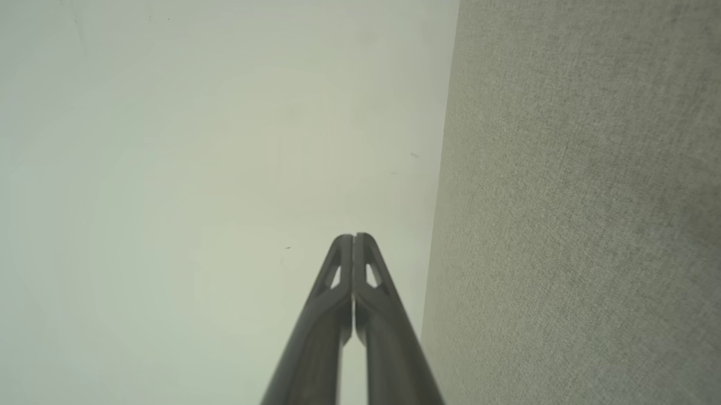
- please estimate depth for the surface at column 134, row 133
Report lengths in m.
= 0.439
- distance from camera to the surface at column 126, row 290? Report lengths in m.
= 0.496
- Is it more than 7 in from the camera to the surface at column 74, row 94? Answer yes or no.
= yes
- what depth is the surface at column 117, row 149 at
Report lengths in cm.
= 44.2
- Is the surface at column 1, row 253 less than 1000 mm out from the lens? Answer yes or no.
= yes
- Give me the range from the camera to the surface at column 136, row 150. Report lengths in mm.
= 443
